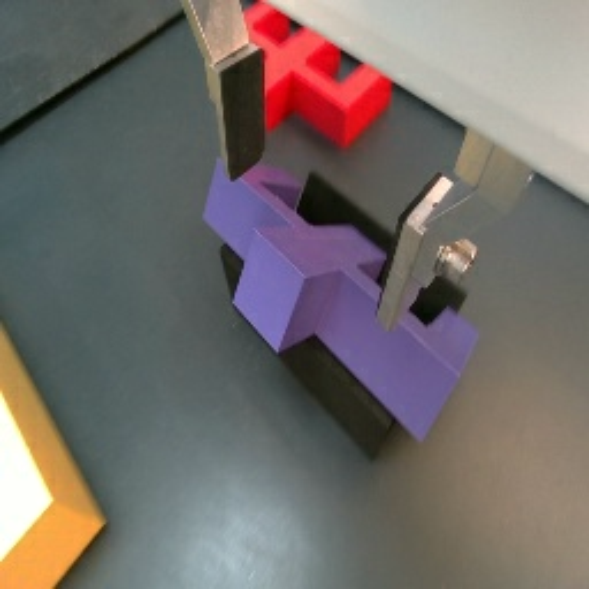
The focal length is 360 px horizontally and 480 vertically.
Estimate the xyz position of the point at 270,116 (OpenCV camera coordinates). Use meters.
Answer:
(-0.016, -0.123, 0.325)

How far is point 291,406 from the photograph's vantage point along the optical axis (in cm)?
22.4

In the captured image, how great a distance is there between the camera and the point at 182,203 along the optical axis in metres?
0.300

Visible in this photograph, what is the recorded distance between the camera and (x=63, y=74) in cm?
36.0

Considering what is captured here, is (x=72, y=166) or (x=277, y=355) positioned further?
(x=72, y=166)

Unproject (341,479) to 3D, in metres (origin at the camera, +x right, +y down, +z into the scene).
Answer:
(0.031, 0.078, 0.205)

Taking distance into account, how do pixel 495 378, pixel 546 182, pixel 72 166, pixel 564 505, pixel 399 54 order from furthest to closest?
pixel 72 166
pixel 546 182
pixel 495 378
pixel 564 505
pixel 399 54

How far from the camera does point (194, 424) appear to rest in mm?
222

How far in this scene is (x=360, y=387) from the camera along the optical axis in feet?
0.578

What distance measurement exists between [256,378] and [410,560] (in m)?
0.115

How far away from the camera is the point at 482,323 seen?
0.792 ft

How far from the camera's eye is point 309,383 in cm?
21.7

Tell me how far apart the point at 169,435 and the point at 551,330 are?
25.2 centimetres

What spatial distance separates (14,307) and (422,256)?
0.288 m

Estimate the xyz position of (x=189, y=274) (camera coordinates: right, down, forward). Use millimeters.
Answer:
(-73, -12, 269)

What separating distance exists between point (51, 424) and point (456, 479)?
0.793 feet

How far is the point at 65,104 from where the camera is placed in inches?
14.41

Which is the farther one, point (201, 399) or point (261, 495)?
point (201, 399)

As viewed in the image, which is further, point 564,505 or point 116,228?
point 116,228

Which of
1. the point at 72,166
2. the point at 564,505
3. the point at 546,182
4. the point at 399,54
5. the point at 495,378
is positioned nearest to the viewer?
the point at 399,54

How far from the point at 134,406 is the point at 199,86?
25.5 centimetres

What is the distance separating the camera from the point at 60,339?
0.251m

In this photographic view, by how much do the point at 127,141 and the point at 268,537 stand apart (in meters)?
0.288
